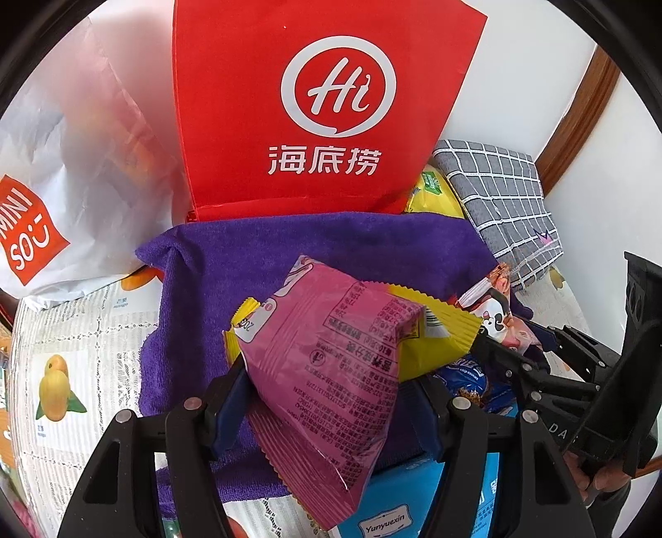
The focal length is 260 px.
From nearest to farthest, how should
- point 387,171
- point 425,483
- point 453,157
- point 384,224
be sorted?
point 425,483
point 387,171
point 384,224
point 453,157

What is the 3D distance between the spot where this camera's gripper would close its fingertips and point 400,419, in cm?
7.5

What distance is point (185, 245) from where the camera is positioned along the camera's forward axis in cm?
18.6

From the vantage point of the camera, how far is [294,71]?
0.386 feet

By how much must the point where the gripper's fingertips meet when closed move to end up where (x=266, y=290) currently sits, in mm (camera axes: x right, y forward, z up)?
(-50, 82, 32)

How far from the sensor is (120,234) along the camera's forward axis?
0.496ft

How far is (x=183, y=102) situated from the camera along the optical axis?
11.2cm

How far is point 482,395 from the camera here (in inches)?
5.94

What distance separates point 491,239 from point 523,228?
0.140 metres

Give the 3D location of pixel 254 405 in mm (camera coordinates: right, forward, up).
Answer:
(-30, 95, -49)

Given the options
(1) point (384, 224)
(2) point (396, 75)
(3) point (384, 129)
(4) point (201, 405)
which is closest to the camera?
(4) point (201, 405)

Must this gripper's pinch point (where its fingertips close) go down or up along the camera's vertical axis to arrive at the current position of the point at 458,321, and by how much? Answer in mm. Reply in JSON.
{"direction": "up", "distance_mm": 22}

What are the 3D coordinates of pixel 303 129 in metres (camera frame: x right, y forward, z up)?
(-0.017, 0.161, 0.115)

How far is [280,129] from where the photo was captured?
15.5cm

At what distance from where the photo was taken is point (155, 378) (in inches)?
4.91

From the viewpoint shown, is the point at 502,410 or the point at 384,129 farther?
the point at 384,129

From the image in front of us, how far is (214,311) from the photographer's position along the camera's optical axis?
0.192m

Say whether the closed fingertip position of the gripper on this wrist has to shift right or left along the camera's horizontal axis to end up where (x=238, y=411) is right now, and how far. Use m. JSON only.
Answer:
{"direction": "left", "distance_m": 0.032}

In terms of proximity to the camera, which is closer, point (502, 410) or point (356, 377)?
point (356, 377)

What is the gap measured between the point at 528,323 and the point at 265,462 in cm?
22.7

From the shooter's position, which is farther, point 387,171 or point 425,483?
point 387,171

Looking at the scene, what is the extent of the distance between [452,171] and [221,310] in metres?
0.313

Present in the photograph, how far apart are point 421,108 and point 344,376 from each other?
0.683ft

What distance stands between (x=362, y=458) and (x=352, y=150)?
20.5 centimetres

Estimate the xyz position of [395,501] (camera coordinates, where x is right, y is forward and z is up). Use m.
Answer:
(0.035, 0.092, -0.110)

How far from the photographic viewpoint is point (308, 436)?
0.258ft

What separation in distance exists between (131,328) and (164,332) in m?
0.062
